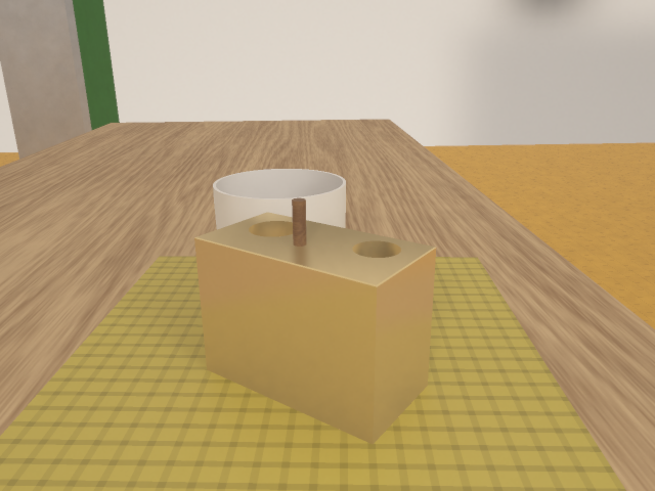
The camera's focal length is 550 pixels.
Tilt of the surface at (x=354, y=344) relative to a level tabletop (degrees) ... 90
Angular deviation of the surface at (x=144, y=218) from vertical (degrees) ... 90
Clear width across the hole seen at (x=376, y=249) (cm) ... 2.3
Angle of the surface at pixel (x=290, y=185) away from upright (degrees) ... 1
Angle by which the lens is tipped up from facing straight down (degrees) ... 70
